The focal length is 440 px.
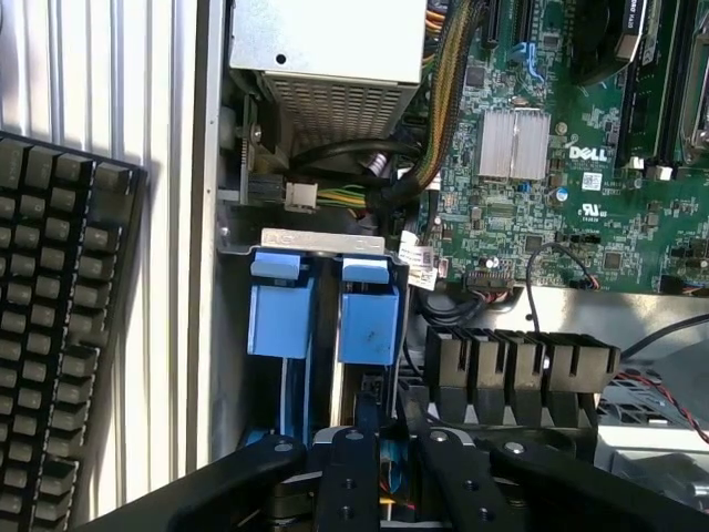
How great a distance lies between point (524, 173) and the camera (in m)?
0.286

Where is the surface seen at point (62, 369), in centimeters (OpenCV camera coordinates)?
(-19.3, 6.6, 28.6)

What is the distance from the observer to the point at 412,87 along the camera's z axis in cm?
14.6

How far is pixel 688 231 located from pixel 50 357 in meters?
0.449

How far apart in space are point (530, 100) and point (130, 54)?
0.275 meters

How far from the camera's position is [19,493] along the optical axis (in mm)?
297

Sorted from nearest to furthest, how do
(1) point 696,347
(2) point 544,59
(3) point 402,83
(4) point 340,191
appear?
(3) point 402,83 → (4) point 340,191 → (1) point 696,347 → (2) point 544,59

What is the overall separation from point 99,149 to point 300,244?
0.230 m

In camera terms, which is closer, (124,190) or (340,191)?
(340,191)

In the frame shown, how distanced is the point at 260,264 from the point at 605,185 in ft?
0.844

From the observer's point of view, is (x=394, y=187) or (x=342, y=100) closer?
(x=342, y=100)

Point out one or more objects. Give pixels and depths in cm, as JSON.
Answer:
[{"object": "keyboard", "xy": [55, 333], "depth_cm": 28.8}, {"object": "disk", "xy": [368, 321], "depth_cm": 16.2}]

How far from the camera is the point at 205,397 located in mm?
149

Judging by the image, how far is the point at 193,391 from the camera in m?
0.148

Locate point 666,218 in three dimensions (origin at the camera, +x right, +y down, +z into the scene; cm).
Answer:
(21.9, -3.7, 30.2)

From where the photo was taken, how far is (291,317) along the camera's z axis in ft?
0.526

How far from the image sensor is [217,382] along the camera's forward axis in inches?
6.76

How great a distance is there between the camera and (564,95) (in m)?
0.289
